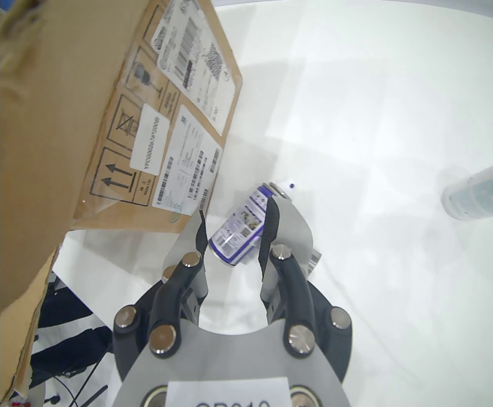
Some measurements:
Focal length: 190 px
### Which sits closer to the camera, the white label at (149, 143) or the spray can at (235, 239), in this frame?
white label

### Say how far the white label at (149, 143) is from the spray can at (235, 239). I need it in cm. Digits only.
11.9

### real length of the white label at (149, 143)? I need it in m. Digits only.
0.050

